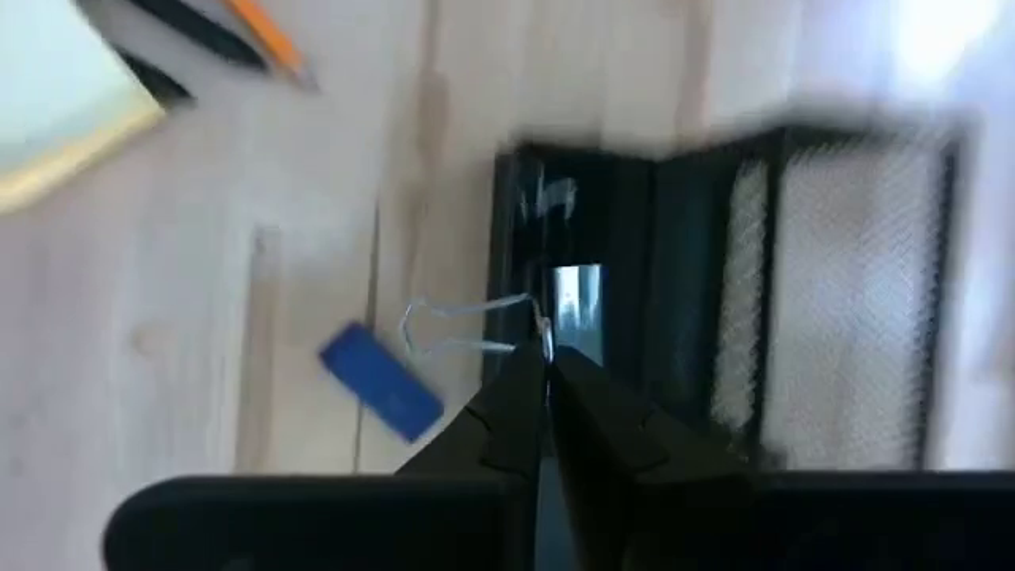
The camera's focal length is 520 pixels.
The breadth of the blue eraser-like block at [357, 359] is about 0.020 m.
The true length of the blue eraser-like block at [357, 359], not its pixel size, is 0.050 m.
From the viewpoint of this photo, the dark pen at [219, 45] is 0.179 m away.
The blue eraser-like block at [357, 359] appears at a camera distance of 0.194 m.
